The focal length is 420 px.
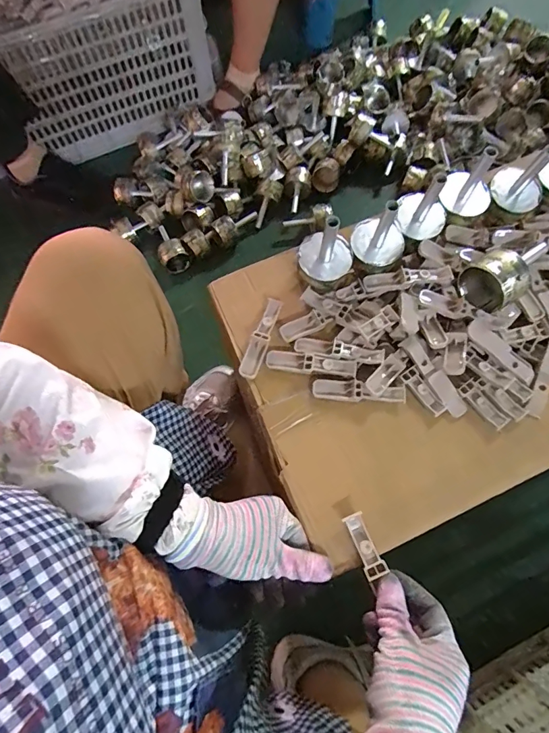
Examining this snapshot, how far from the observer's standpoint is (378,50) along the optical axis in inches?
43.95

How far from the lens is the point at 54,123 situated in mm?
1048

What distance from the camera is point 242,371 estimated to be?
467mm

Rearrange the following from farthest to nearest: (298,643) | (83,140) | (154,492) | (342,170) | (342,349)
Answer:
(83,140)
(342,170)
(298,643)
(342,349)
(154,492)

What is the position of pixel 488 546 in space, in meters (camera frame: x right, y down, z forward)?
(0.373, 0.313, 0.725)

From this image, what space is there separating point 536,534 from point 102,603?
0.754m

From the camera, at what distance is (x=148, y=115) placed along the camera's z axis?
1.095 m

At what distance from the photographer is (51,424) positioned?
31.7 centimetres

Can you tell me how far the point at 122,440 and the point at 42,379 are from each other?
82mm

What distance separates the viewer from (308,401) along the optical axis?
46.0 cm

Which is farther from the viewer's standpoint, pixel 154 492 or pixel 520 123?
pixel 520 123

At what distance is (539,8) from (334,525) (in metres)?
1.954

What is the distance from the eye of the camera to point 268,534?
1.251ft

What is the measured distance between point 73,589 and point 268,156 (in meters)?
0.915

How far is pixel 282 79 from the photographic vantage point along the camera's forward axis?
1075 millimetres

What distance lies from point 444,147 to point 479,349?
698 millimetres

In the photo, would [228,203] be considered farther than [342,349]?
Yes

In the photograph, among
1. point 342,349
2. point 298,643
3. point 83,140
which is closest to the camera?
point 342,349

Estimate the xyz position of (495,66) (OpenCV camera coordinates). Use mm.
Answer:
(480, -651, 903)

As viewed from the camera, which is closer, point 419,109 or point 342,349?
point 342,349

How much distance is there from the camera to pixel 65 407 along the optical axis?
0.320 m

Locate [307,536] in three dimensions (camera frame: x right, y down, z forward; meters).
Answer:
(0.032, 0.167, 0.408)

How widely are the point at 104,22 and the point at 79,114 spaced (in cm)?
24.0
